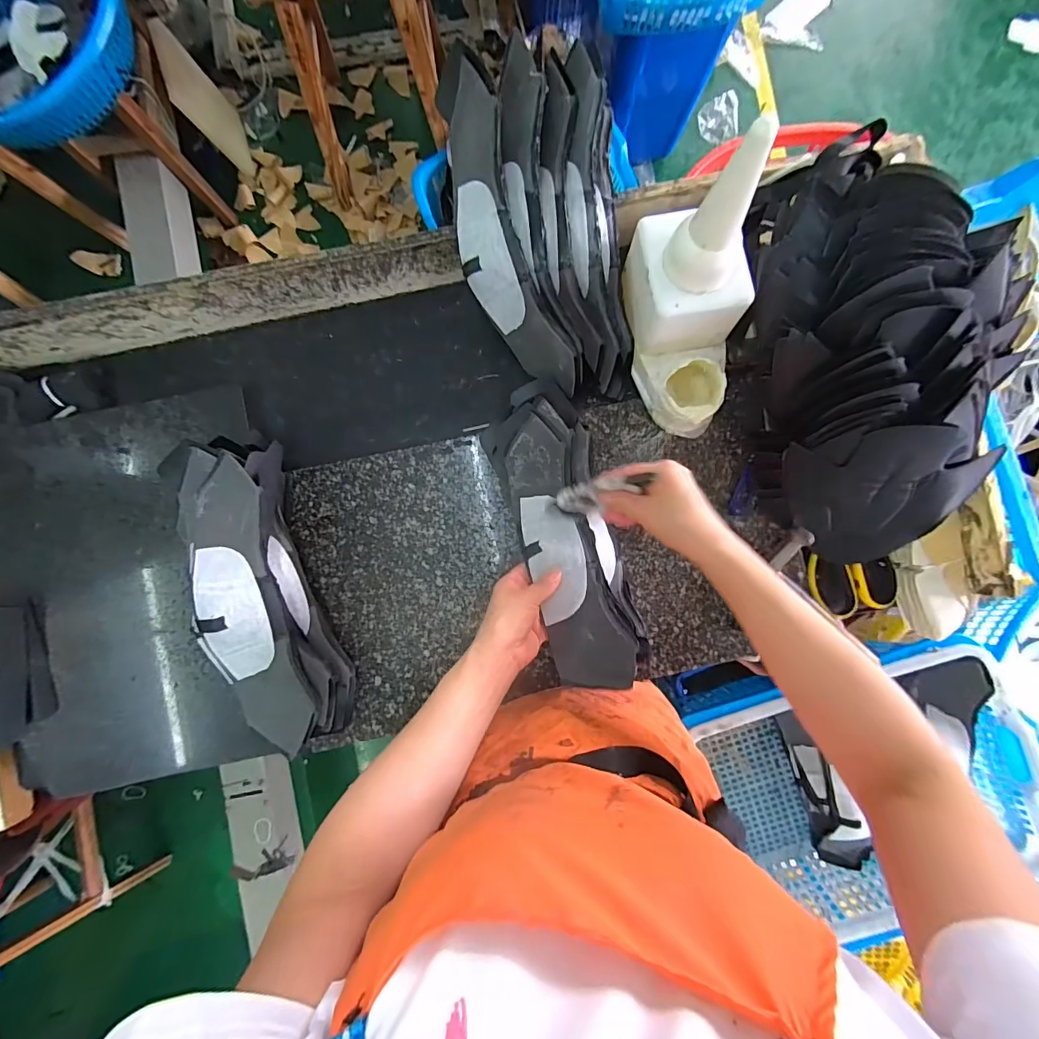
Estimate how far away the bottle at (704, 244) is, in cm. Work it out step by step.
Opposite edges: (756, 118), (724, 341)
Physical span ≈ 22.0 cm
Apparent span = √((756 - 724)² + (341 - 118)²) = 225 px
Focal length ≈ 460 px
Distance = focal length × physical span / apparent span = 460 × 22.0 / 225 = 45.0 cm
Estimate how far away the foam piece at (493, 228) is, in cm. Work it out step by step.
Opposite edges: (457, 41), (569, 396)
Physical span ≈ 40.2 cm
Apparent span = √((569 - 457)² + (396 - 41)²) = 372 px
Distance = focal length × physical span / apparent span = 460 × 40.2 / 372 = 49.7 cm
